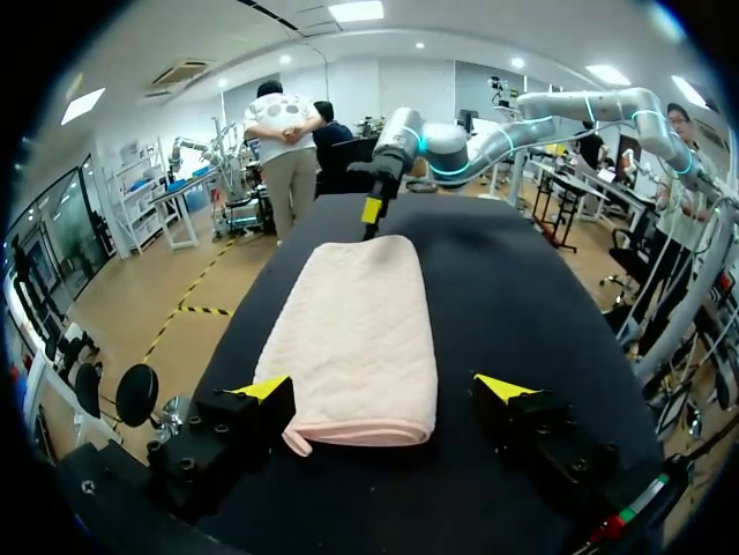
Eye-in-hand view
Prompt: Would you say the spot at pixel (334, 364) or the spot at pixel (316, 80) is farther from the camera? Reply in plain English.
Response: As for the spot at pixel (334, 364) and the spot at pixel (316, 80), the farther away is the spot at pixel (316, 80).

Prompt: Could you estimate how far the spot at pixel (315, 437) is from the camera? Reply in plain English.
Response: The camera is separated from the spot at pixel (315, 437) by 205 mm.

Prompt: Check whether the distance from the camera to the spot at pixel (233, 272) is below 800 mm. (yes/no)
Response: No

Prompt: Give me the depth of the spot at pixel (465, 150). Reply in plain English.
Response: The z-distance from the camera to the spot at pixel (465, 150) is 473 mm.

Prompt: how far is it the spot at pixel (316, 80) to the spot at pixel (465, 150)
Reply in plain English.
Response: The segment joining the spot at pixel (316, 80) and the spot at pixel (465, 150) has a length of 4086 mm.

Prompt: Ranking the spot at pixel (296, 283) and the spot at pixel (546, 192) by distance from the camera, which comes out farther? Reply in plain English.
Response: Between the spot at pixel (296, 283) and the spot at pixel (546, 192), the greater distance from the camera belongs to the spot at pixel (546, 192).

